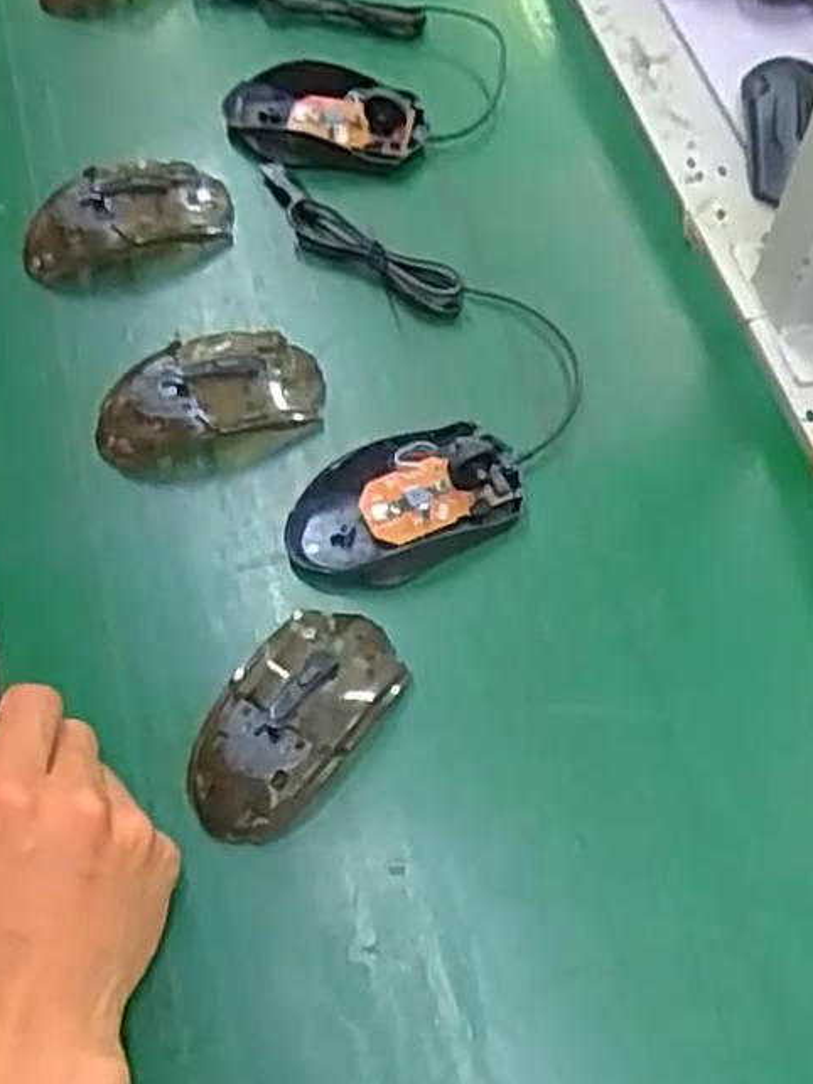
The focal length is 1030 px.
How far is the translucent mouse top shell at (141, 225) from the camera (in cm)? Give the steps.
Endpoints: (22, 247), (229, 192)
Physical span ≈ 11.4 cm
Apparent span = √((229 − 22)² + (247 − 192)²) = 214 px
Depth = focal length × physical span ÷ apparent span = 1030 × 11.4 ÷ 214 = 54.9 cm
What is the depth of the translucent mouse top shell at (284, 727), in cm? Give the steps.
Endpoints: (372, 619), (204, 829)
Physical span ≈ 11.2 cm
Apparent span = √((372 − 204)² + (829 − 619)²) = 269 px
Depth = focal length × physical span ÷ apparent span = 1030 × 11.2 ÷ 269 = 42.9 cm
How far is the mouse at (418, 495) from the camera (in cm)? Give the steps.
Endpoints: (289, 563), (512, 451)
Physical span ≈ 11.6 cm
Apparent span = √((512 − 289)² + (563 − 451)²) = 250 px
Depth = focal length × physical span ÷ apparent span = 1030 × 11.6 ÷ 250 = 47.8 cm
